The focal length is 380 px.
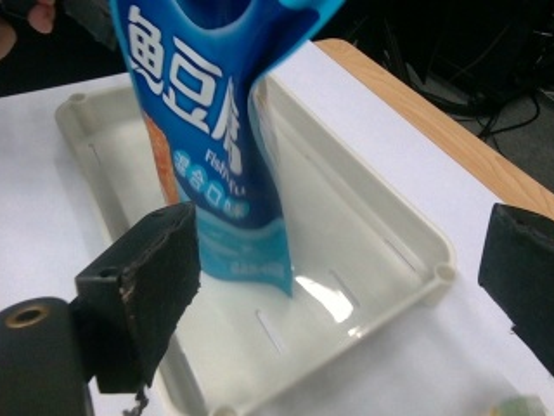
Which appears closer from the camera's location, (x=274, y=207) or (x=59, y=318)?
(x=59, y=318)

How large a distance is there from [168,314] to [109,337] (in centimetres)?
1.4

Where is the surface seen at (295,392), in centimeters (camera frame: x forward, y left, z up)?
(22.9, -1.1, -11.3)

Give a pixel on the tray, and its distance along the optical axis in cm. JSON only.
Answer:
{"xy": [421, 252], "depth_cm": 28.1}

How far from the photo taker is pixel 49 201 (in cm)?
32.8

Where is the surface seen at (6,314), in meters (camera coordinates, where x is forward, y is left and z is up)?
(0.064, 0.044, -0.017)

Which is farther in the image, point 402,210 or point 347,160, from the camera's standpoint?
point 347,160

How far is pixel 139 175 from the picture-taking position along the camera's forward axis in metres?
0.350

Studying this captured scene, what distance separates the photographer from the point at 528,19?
3.939 ft

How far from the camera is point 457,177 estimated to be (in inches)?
14.06

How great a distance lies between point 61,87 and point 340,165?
327 mm

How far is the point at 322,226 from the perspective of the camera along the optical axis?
1.026ft

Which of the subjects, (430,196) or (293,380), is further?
(430,196)

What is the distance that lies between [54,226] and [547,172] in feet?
5.007

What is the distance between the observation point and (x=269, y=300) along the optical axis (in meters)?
0.268

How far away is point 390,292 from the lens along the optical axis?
271 mm

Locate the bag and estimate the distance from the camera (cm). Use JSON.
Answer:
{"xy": [198, 104], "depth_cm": 17.2}

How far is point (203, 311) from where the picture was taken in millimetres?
263
